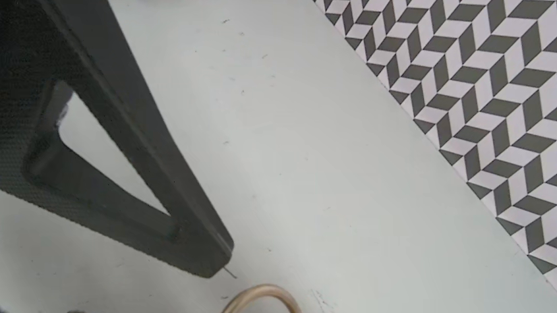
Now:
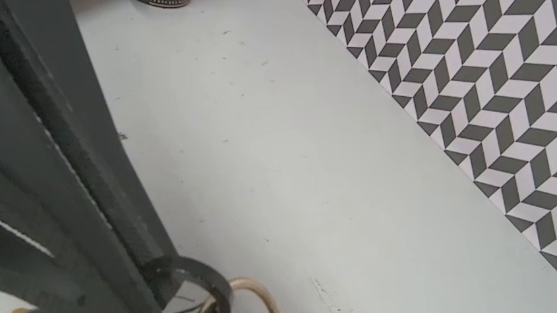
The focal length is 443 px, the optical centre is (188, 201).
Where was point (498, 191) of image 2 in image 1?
[490, 193]
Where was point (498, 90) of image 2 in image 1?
[497, 93]
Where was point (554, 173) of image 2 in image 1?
[546, 180]
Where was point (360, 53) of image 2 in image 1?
[358, 44]
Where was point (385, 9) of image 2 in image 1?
[387, 1]
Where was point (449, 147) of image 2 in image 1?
[444, 147]
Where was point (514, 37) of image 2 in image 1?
[517, 40]
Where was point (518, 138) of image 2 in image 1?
[514, 142]
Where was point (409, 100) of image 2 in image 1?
[406, 97]
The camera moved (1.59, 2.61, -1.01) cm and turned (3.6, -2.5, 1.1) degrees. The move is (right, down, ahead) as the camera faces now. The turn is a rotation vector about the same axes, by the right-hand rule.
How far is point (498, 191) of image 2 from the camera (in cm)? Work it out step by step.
Match in image 1: (490, 193)
Lens distortion: small
Corrected for the turn = (490, 193) rotated by (-3.6, 2.5, -1.1) degrees = (519, 215)
Shift in y = 215 - 191 = 24 px
Pixels from centre = 215 - 201 = 14 px
Depth = (focal length * move down - pixels from centre * move ahead) / shift = (443 * 2.61 - 14 * (-1.01)) / 24 = (1156.23 - (-14.14)) / 24 = 1170.37 / 24 = 48.8 cm
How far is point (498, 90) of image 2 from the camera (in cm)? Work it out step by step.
Match in image 1: (497, 93)
Lens distortion: small, but non-square pixels can throw off triangulation
Depth by eye ~ 46.7 cm
